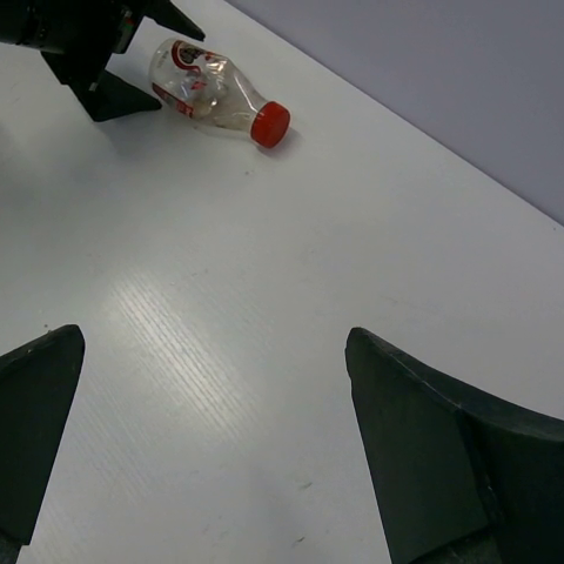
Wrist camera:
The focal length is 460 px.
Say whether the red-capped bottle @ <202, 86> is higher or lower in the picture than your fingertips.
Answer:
higher
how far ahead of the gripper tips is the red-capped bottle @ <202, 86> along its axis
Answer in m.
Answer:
0.347 m
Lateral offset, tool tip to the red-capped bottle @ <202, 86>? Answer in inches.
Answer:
0.9 in left
